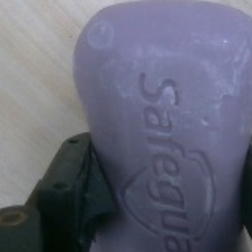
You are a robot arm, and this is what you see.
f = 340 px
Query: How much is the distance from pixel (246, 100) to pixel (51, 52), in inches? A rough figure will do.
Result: approx. 3 inches
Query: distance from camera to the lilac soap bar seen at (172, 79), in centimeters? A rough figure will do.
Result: approx. 7 centimeters
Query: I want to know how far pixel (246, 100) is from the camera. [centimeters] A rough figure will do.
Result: approx. 7 centimeters
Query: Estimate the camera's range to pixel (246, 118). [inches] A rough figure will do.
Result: approx. 3 inches
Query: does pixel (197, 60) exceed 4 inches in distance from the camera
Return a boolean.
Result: false
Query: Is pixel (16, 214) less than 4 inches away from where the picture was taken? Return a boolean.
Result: true
